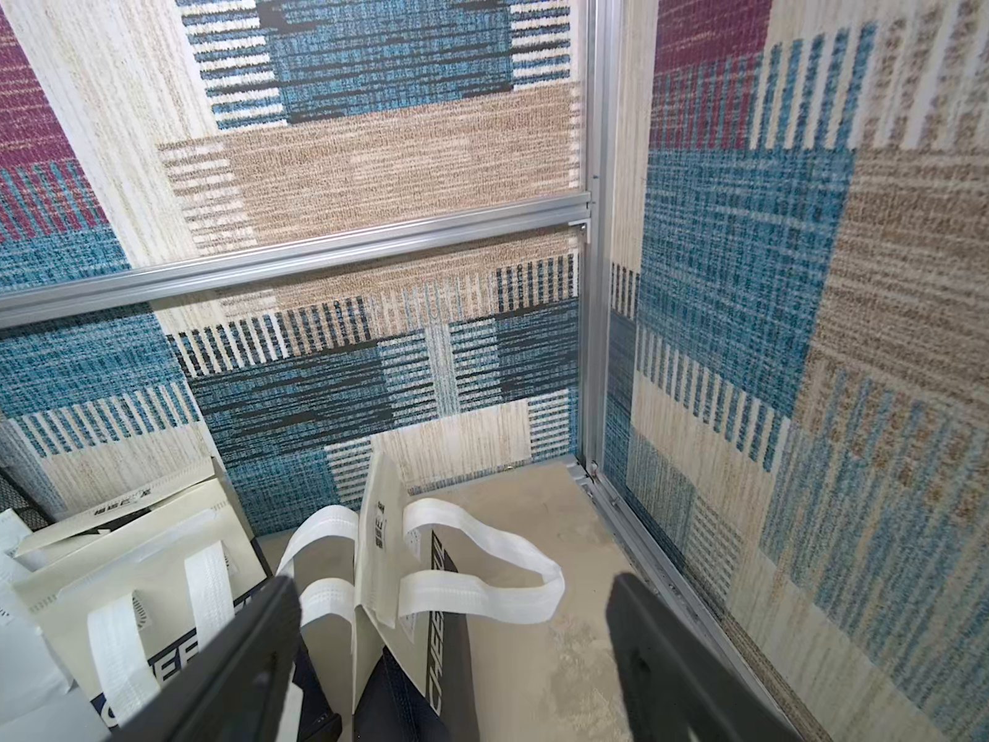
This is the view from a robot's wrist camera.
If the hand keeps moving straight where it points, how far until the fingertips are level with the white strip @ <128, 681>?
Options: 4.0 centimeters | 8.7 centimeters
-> 8.7 centimeters
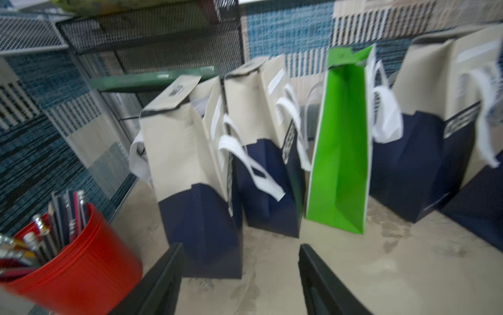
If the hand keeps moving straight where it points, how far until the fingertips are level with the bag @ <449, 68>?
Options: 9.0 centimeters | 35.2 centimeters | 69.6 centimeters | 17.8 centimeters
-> 17.8 centimeters
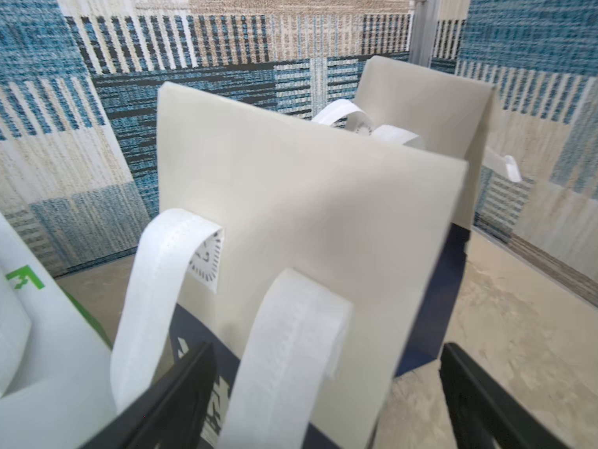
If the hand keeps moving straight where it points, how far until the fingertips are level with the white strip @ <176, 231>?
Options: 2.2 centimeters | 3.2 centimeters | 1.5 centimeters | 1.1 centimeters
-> 3.2 centimeters
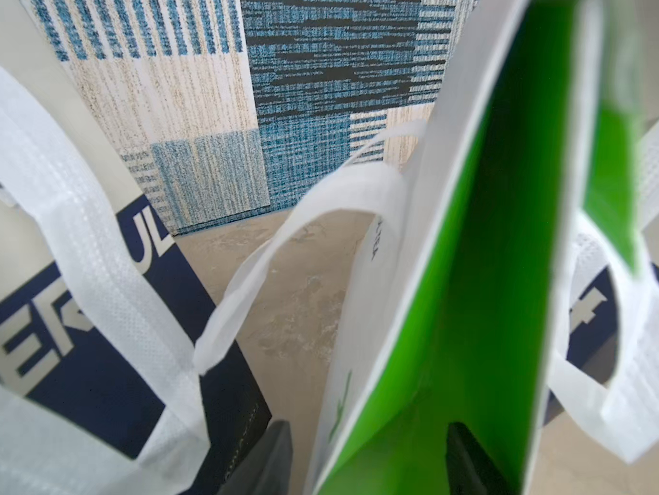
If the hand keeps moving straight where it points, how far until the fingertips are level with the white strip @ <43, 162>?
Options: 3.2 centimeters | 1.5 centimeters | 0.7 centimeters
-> 3.2 centimeters
